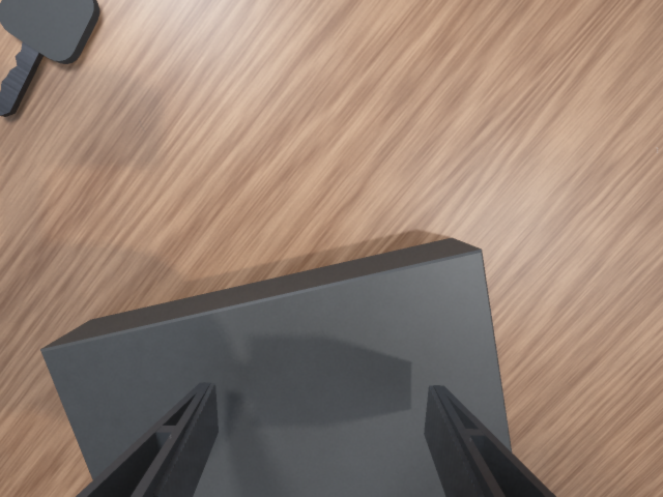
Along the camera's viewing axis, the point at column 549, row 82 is 13.2 cm out.
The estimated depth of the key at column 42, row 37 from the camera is 12.0 cm.
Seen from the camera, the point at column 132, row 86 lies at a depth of 12.6 cm.
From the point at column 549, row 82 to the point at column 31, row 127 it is 18.9 cm.
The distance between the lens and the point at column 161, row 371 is 11.6 cm.
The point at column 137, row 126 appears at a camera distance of 12.9 cm.
